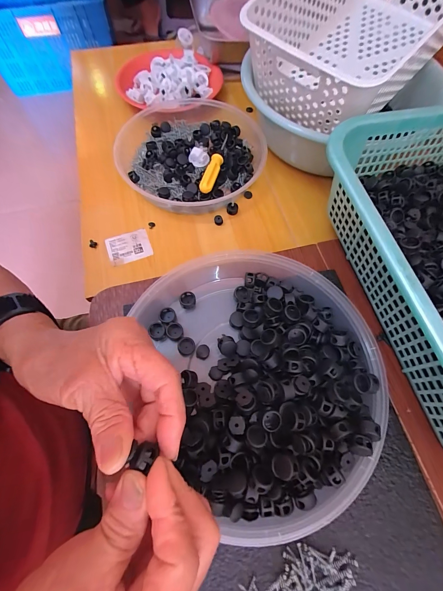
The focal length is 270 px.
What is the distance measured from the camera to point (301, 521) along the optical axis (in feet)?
0.646

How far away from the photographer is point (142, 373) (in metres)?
0.161

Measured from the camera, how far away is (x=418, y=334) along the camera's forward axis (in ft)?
0.778

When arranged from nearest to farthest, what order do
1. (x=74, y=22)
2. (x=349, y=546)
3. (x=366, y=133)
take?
1. (x=349, y=546)
2. (x=366, y=133)
3. (x=74, y=22)

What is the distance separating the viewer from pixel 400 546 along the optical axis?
21.9 cm

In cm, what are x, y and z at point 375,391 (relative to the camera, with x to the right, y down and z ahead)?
(13.4, 8.3, 23.4)

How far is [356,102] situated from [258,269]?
0.802 feet

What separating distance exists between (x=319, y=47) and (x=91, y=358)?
0.596m

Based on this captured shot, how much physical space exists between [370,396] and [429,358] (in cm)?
5.9

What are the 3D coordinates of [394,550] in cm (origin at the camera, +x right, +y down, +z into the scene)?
(14.0, 20.6, 21.8)

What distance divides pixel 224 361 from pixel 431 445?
213 millimetres

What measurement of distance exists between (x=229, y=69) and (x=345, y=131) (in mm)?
396

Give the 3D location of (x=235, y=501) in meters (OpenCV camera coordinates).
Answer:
(0.011, 0.155, 0.203)

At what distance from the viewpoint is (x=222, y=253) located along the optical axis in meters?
0.276

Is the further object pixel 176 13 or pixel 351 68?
pixel 176 13

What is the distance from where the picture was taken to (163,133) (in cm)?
45.8

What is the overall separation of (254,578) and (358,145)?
1.401ft

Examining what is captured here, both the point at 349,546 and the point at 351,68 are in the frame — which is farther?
the point at 351,68

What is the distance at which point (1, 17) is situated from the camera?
3.432 feet

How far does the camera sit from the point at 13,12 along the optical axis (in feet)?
3.404

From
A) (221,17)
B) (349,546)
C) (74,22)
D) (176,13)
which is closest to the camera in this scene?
(349,546)

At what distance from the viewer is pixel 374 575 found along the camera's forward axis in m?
0.211

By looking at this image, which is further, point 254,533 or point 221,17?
point 221,17
